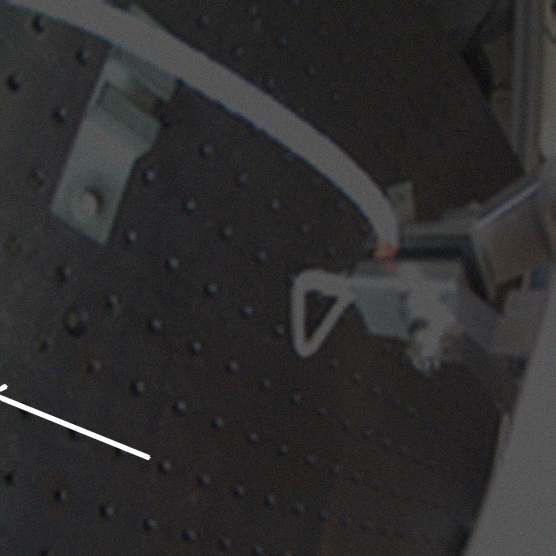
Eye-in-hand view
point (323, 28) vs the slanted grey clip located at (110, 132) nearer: The slanted grey clip located at (110, 132)
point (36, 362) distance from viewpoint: 18.7 centimeters
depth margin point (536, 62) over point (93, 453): 35.6 centimeters
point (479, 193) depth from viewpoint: 41.7 centimeters
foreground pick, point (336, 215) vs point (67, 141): Point (67, 141)
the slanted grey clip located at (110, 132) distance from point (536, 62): 59.9 centimeters
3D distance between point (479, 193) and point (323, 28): 22.0 centimeters
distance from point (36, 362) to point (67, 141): 7.6 centimeters
